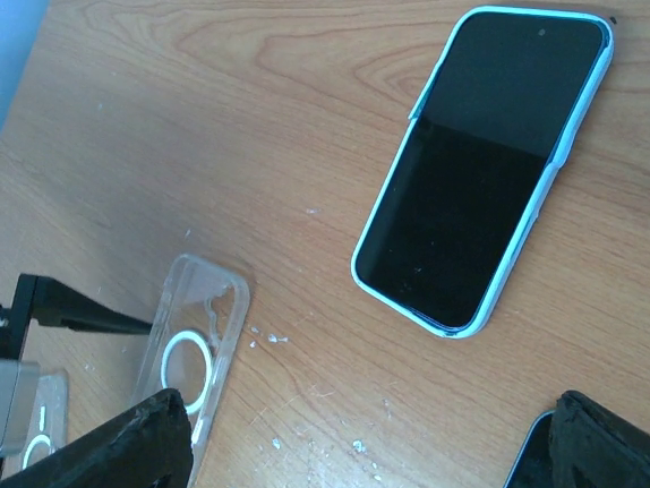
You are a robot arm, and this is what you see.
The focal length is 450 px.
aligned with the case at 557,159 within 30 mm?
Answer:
No.
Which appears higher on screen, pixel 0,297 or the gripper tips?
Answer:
Pixel 0,297.
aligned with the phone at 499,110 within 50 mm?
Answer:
No.
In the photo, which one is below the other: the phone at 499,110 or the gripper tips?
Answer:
The gripper tips.
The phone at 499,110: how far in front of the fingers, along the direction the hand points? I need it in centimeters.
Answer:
About 14 cm.
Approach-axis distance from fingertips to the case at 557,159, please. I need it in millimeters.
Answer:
About 113 mm.
